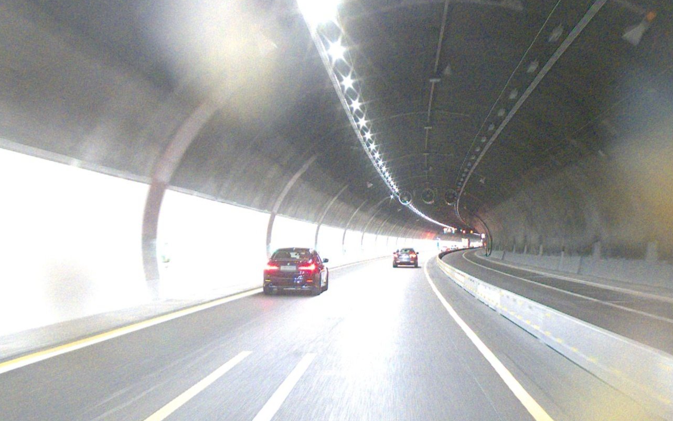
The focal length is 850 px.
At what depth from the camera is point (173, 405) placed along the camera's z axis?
833 cm

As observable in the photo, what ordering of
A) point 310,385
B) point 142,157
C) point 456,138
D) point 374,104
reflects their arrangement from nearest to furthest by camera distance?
point 310,385 < point 142,157 < point 374,104 < point 456,138

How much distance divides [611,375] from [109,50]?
435 inches

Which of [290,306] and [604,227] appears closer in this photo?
[290,306]

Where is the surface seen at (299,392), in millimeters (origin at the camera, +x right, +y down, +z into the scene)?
(-400, 1871, 9148)

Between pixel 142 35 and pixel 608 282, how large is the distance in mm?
23907

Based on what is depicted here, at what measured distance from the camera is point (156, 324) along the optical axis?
17.0 m

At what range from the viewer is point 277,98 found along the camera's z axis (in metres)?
28.6

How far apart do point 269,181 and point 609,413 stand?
1236 inches

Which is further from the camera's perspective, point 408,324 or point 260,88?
point 260,88

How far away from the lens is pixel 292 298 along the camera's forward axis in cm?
2557

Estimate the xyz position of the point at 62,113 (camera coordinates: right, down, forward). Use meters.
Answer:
(-5.04, -1.70, 16.23)

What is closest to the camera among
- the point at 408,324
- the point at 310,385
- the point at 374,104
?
the point at 310,385

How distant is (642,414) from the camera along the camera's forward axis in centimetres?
767

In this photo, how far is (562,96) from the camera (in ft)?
104

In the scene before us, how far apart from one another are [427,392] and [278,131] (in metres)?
24.6

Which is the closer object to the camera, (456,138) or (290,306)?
(290,306)

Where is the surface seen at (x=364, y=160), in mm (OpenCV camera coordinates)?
(1930, -3189, 57485)

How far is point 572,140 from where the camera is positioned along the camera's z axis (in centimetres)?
3710

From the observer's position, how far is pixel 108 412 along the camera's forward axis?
8.07m

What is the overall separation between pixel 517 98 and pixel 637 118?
328 inches

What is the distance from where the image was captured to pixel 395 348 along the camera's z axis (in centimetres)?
1287

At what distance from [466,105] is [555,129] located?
518 cm
